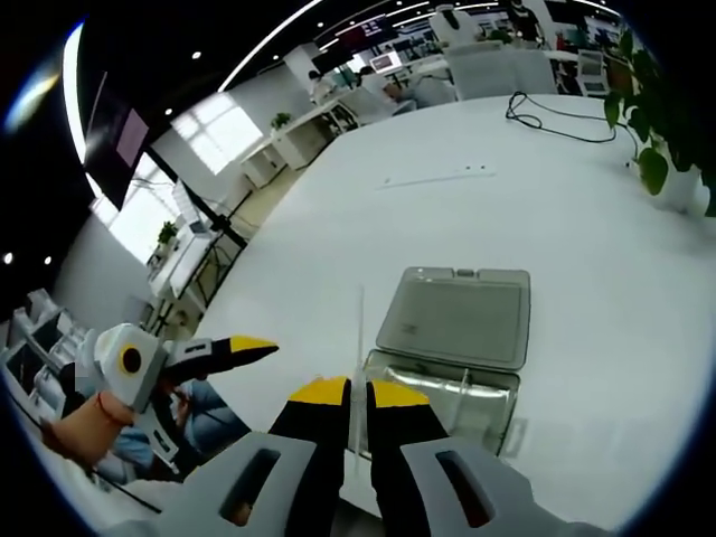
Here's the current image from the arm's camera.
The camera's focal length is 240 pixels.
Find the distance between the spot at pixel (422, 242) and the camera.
0.37 meters
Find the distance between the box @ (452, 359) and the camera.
0.21 meters
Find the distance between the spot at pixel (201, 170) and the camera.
3.70 meters
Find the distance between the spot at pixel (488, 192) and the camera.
0.36 meters
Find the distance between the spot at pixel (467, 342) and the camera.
0.22 meters
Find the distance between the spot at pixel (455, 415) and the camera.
0.20 meters
